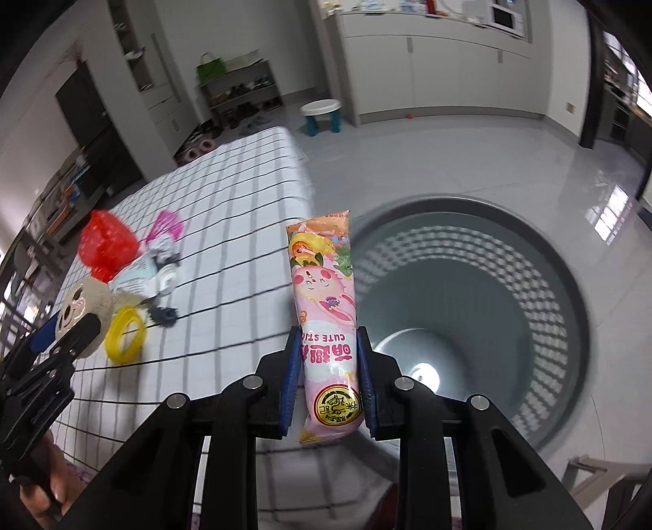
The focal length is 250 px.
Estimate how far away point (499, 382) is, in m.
0.25
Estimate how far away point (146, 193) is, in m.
0.49
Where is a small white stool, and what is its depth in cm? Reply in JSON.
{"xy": [320, 107], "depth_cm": 131.2}
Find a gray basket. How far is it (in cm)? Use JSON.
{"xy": [463, 291], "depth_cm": 30.1}
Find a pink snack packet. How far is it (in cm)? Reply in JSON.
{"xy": [318, 247], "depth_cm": 13.8}
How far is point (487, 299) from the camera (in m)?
0.28
